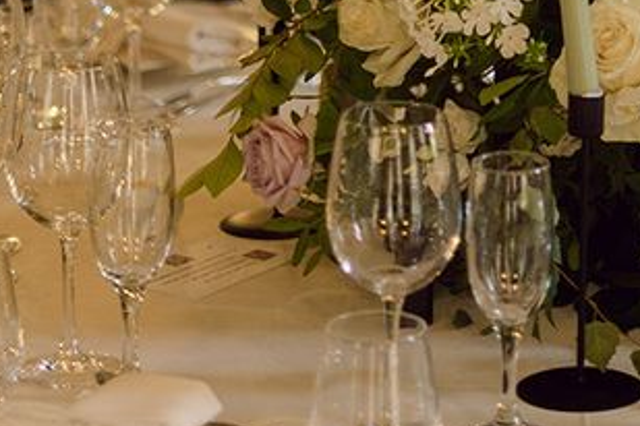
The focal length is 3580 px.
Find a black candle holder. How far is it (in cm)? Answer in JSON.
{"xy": [583, 375], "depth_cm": 217.2}
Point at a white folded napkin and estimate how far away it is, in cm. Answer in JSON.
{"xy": [201, 34], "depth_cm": 287.7}
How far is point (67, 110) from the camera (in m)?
2.22
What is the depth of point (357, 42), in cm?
223.3
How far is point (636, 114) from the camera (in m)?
2.18
